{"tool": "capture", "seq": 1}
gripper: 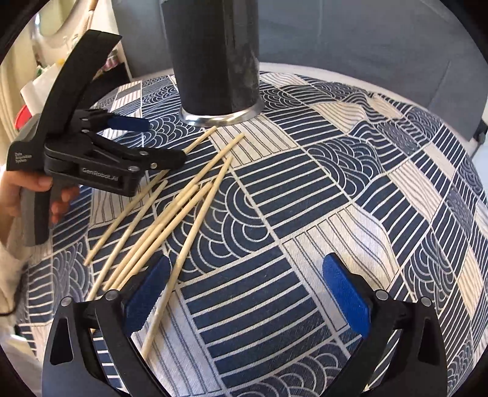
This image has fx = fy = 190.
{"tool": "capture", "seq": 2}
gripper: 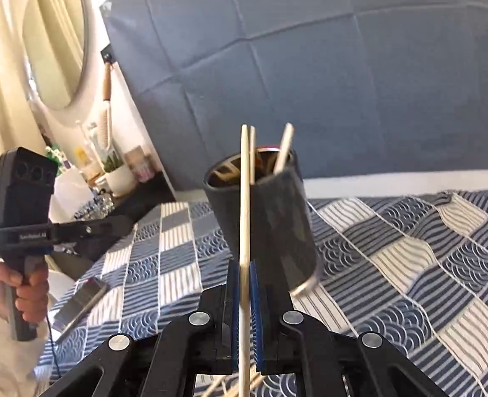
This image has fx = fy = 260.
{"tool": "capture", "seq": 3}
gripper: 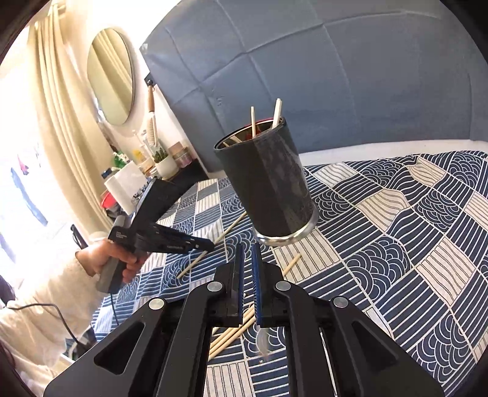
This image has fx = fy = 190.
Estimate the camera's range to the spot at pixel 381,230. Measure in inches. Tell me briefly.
Close to 8.0 in.
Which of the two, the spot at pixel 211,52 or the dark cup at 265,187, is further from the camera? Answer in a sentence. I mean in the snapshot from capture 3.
The spot at pixel 211,52 lies farther out.
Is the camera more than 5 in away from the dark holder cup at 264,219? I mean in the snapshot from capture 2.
yes
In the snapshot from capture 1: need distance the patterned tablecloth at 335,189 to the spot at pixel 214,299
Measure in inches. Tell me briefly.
roughly 5.0 in
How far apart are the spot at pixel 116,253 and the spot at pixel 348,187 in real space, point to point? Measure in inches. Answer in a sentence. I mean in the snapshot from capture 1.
I get 7.9 in.
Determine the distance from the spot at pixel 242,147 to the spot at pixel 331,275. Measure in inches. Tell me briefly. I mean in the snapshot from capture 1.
About 5.4 in.
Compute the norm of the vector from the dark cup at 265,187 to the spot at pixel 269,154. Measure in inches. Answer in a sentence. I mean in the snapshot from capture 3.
It comes to 1.6 in.
